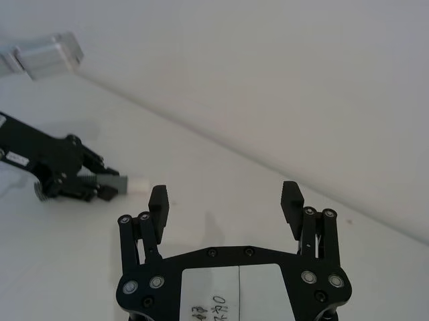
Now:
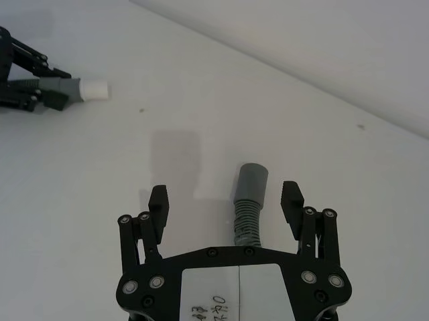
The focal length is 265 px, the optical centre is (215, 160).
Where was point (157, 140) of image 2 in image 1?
[187, 229]
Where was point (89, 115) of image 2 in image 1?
[131, 206]
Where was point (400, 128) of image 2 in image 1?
[380, 223]
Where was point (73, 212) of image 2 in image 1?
hidden
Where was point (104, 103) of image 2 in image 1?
[144, 196]
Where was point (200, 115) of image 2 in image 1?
[221, 209]
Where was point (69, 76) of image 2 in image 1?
[117, 174]
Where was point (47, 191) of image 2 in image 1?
[94, 274]
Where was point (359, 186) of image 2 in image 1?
[356, 273]
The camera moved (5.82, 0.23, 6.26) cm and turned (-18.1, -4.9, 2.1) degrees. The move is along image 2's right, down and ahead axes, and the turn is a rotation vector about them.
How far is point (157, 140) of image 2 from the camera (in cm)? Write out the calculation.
Match in image 1: (187, 229)
Lens distortion: small
Corrected for the turn = (187, 229) rotated by (18.1, 4.9, -2.1) degrees = (211, 144)
Disparity in x = 211 - 157 = 54 px
Pixels from centre = 211 - 215 = -4 px
Depth = (focal length × move right - pixels from centre × move ahead) / disparity = (265 × 5.82 - (-4) × 6.26) / 54 = (1542.3 - (-25.04)) / 54 = 1567.34 / 54 = 29.0 cm
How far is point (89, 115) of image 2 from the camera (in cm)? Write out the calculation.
Match in image 1: (131, 206)
Lens distortion: small
Corrected for the turn = (131, 206) rotated by (18.1, 4.9, -2.1) degrees = (156, 124)
Disparity in x = 156 - 89 = 67 px
Pixels from centre = 156 - 215 = -59 px
Depth = (focal length × move right - pixels from centre × move ahead) / disparity = (265 × 5.82 - (-59) × 6.26) / 67 = (1542.3 - (-369.34)) / 67 = 1911.64 / 67 = 28.5 cm
